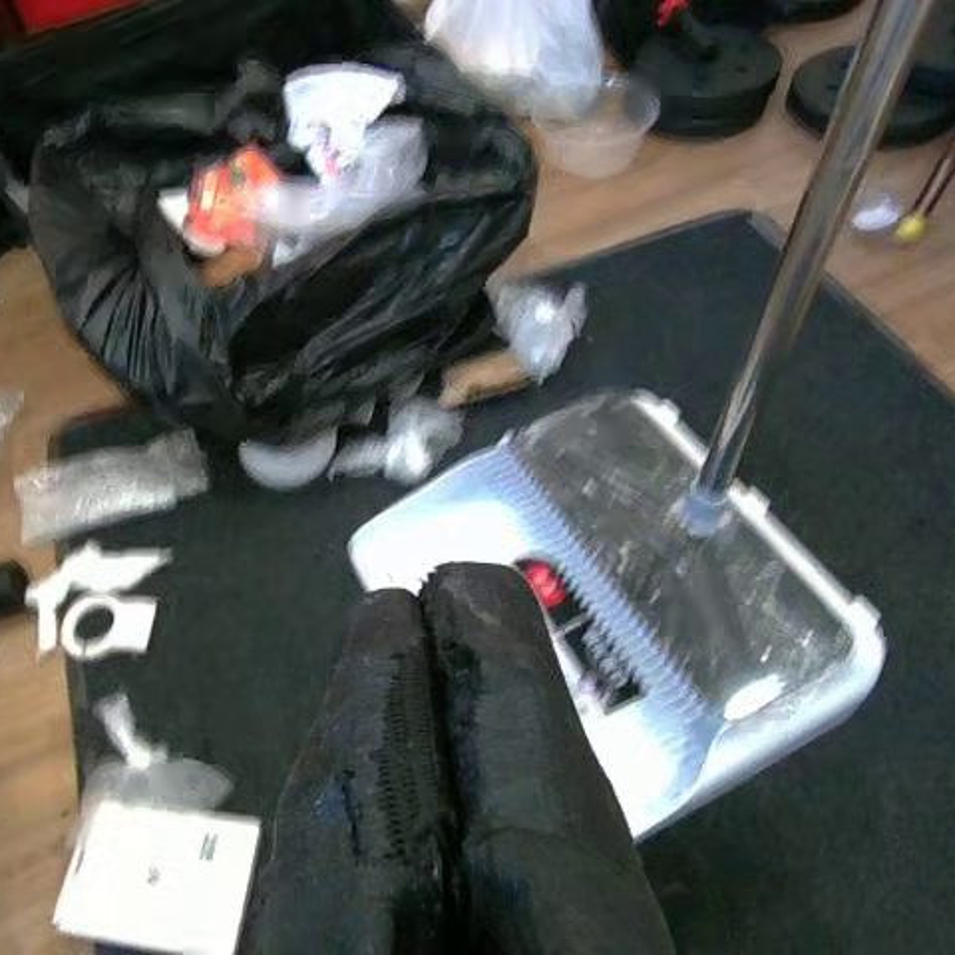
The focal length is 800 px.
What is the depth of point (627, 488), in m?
0.51
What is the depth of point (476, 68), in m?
1.18
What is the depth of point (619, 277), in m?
0.99
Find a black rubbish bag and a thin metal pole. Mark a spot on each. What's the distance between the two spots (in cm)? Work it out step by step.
Black rubbish bag: at (275, 357), depth ≈ 80.6 cm
Thin metal pole: at (876, 78), depth ≈ 30.8 cm
Gap in the image plane ≈ 30.3 cm
Depth gap = 80.6 − 30.8 = 49.8 cm
Distance = √(gap in the image plane² + depth gap²) = √(30.3² + 49.8²) = 58.3 cm
